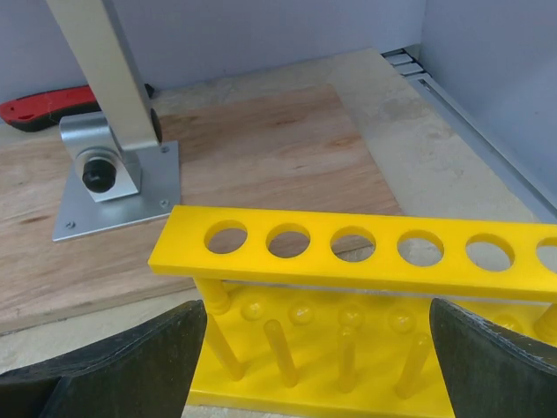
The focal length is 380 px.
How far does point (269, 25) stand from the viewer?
0.460 metres

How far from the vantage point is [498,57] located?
0.371 m

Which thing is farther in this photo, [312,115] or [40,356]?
[312,115]

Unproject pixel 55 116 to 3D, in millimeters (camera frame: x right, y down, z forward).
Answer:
(-245, -102, 451)

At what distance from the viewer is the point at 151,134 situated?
0.304 meters

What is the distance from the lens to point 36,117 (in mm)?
445

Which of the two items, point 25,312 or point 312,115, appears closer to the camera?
point 25,312

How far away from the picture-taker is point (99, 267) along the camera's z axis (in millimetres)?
294

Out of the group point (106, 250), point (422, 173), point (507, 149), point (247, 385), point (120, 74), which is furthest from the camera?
point (507, 149)

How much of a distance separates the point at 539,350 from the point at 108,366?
0.315 ft

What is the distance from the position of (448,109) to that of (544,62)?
4.56 inches

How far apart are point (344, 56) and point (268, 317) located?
1.253ft

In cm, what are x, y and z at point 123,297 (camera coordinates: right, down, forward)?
(-10.6, 6.2, 27.7)

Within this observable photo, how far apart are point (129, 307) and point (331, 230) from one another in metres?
0.170

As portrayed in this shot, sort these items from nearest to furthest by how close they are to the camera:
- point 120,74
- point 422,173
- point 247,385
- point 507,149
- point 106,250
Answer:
point 247,385 → point 120,74 → point 106,250 → point 422,173 → point 507,149

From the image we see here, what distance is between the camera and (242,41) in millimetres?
468

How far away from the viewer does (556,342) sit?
0.205 metres

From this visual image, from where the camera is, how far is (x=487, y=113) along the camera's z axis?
1.318ft

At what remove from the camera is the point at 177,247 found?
196 mm

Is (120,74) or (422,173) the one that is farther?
(422,173)

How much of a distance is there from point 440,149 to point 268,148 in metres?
0.165

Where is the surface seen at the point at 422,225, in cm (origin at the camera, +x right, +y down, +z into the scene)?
(7.3, 0.8, 18.7)

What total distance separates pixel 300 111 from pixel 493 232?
264 millimetres
